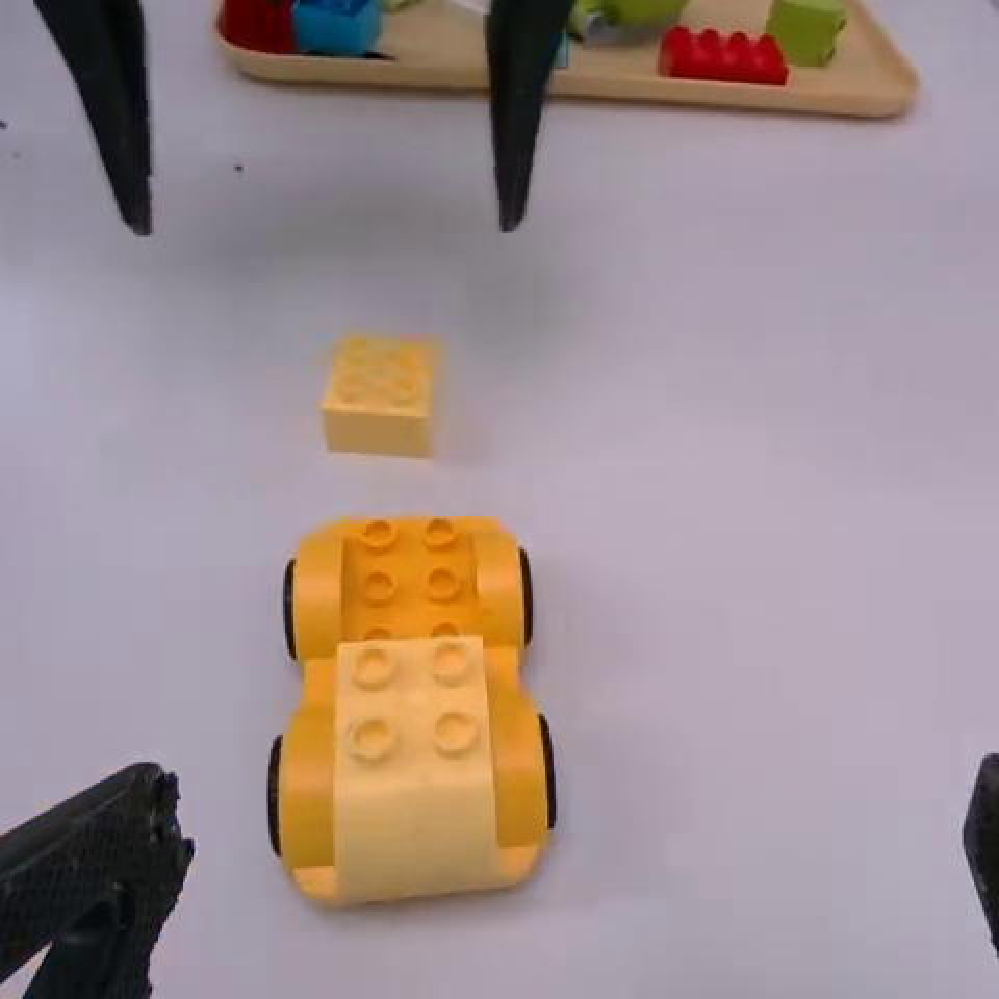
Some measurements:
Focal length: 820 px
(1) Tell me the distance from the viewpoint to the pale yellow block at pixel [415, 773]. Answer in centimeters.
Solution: I'd say 16.2 centimeters.
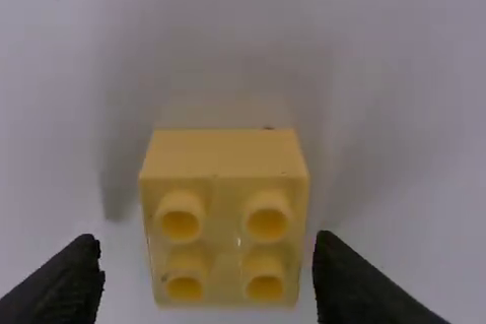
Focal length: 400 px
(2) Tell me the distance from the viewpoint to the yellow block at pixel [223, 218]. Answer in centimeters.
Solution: I'd say 7.5 centimeters.
